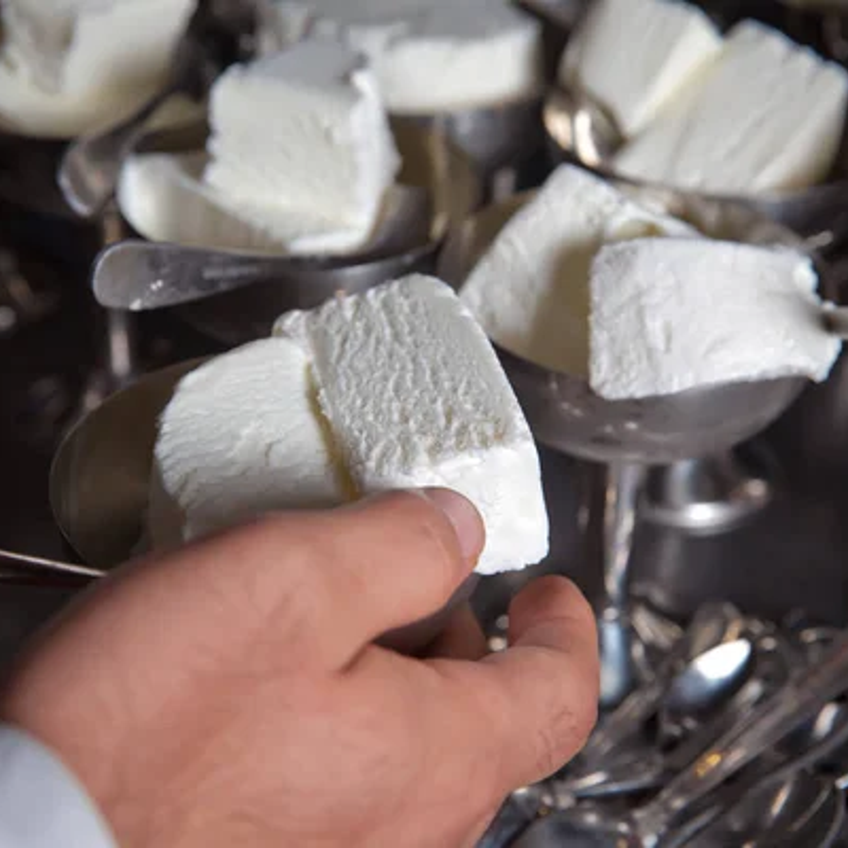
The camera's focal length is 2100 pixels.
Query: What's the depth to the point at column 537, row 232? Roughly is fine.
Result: 538 mm.
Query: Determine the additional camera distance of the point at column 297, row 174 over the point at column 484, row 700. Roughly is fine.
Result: 176 mm.
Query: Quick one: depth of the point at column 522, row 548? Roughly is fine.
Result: 435 mm.
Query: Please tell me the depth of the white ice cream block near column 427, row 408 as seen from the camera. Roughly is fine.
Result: 443 mm.
